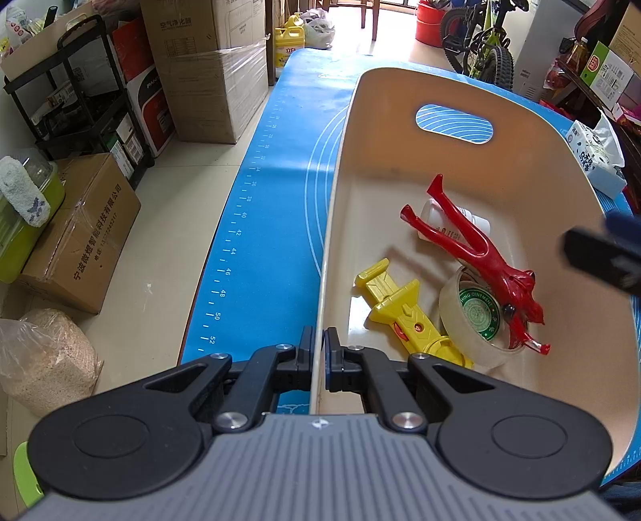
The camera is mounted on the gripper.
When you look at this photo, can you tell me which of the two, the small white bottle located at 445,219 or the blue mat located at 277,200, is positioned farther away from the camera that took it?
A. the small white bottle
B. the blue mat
B. the blue mat
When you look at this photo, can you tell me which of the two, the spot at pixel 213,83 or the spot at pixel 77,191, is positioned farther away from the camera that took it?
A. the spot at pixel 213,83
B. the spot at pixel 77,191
A. the spot at pixel 213,83
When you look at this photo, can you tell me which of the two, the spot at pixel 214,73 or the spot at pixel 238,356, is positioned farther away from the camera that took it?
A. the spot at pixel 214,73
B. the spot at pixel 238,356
A. the spot at pixel 214,73
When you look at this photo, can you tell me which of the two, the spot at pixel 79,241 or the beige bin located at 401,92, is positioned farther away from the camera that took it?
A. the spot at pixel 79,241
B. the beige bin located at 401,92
A. the spot at pixel 79,241
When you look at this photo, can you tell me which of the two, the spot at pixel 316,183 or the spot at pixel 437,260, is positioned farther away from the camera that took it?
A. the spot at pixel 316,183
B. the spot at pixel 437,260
A. the spot at pixel 316,183
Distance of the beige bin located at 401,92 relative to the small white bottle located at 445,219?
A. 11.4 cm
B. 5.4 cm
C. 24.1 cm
A. 11.4 cm
